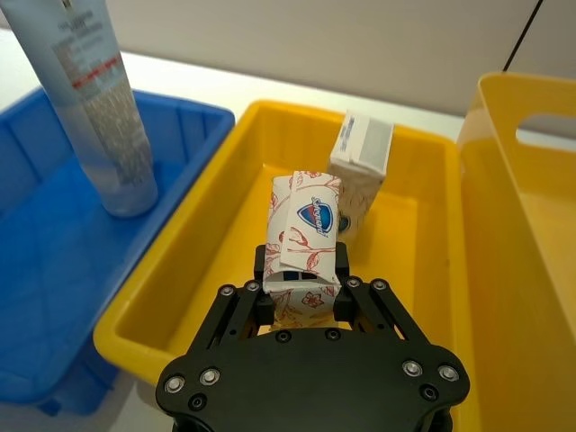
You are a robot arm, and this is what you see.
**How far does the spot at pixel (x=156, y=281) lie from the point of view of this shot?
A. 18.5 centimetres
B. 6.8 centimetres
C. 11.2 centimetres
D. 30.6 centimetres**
A

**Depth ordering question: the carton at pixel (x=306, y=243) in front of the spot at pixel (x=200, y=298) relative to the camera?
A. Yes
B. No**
A

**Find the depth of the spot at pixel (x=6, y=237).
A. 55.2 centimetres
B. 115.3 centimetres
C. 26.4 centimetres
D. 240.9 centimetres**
C

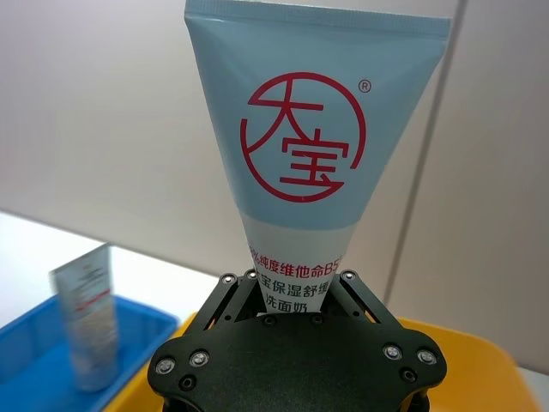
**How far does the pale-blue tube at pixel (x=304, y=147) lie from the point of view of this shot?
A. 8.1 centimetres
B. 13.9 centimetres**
A

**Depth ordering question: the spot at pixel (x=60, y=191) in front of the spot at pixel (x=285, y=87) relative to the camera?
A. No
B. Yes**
A

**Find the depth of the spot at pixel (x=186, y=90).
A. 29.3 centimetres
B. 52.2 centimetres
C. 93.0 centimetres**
B

